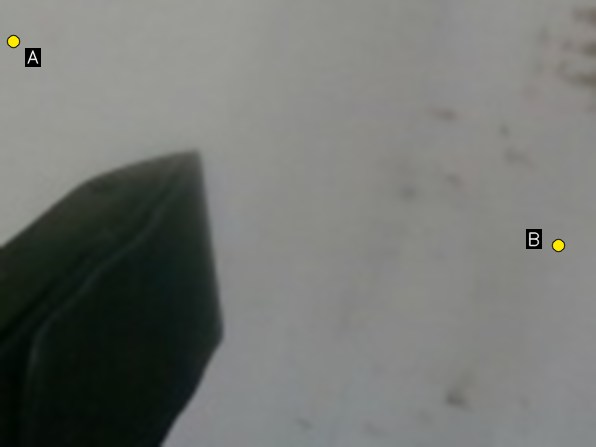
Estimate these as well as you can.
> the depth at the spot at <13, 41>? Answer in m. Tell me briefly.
0.366 metres or so.
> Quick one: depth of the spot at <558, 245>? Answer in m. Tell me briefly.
0.293 metres.
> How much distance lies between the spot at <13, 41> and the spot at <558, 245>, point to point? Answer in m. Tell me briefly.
Just about 0.229 metres.
